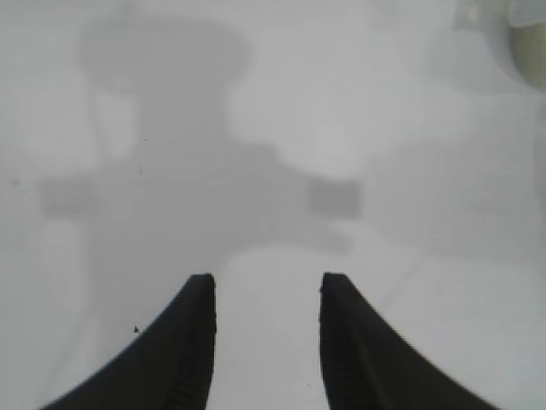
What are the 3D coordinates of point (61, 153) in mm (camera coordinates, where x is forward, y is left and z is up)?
(274, 115, 28)

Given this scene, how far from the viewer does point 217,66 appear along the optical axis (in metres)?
0.269

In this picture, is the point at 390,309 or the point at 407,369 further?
the point at 390,309

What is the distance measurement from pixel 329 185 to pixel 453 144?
7.1 centimetres

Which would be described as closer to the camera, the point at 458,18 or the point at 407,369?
the point at 407,369

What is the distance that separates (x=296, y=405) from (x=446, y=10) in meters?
0.238

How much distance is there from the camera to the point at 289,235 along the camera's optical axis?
28.7 cm

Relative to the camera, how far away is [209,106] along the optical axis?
0.894ft

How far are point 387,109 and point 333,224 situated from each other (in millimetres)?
70

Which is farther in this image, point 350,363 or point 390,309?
point 390,309

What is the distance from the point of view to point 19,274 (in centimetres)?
28.5

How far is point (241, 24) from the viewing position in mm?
266

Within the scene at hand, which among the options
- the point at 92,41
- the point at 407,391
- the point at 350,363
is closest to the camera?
the point at 407,391

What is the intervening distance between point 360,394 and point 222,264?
0.206m

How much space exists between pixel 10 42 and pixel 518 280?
30.8cm

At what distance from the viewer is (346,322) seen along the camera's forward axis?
0.321 ft

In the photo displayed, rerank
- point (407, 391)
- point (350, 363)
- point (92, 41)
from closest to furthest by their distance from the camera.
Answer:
1. point (407, 391)
2. point (350, 363)
3. point (92, 41)

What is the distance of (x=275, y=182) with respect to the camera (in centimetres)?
28.1

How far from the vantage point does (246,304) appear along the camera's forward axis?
11.54 inches

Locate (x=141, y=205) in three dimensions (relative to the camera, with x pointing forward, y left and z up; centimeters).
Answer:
(28.1, 7.3, -0.1)

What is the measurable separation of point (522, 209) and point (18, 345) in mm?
297

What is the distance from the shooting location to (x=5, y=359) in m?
0.294

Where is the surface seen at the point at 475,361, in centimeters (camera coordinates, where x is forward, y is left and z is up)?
(30.4, -11.9, -9.2)
